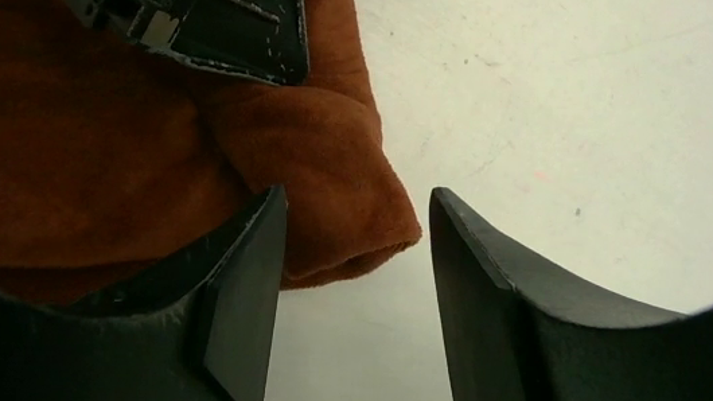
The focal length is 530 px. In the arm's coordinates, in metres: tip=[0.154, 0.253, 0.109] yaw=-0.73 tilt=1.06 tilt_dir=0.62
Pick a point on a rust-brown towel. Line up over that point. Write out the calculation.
Rust-brown towel: pixel (98, 152)
Going straight down, the gripper lands at: (319, 203)
Gap right in the image ~ -0.075 m
Gap up in the image ~ 0.020 m
Image right, in the arm's axes = (cos(yaw), sin(yaw)) = (cos(-0.73), sin(-0.73)) = (0.745, -0.667)
Image up, in the arm's axes = (-sin(yaw), cos(yaw)) = (0.667, 0.745)
Move = gap right * image right + gap up * image up = -0.075 * (0.745, -0.667) + 0.020 * (0.667, 0.745) = (-0.043, 0.065) m
New position = tip + move = (0.154, 0.253) + (-0.043, 0.065) = (0.111, 0.318) m
Length of the move = sqrt((-0.043)**2 + 0.065**2) = 0.078 m
Lined up to begin with (within 0.02 m)? 0.078 >= 0.02, so no
